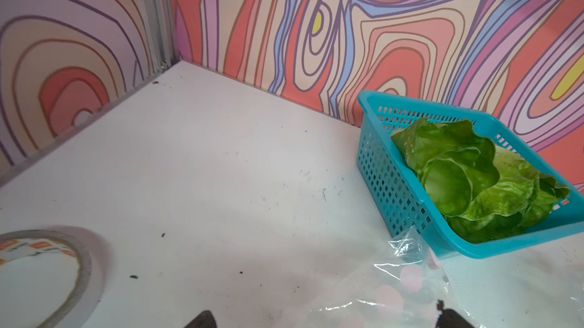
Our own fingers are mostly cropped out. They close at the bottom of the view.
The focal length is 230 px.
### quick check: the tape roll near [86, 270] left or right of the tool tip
Left, I think.

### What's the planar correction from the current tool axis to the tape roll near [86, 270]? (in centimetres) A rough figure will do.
It's 19cm left and 4cm down.

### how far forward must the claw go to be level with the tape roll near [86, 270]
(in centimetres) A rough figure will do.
Around 7cm forward.

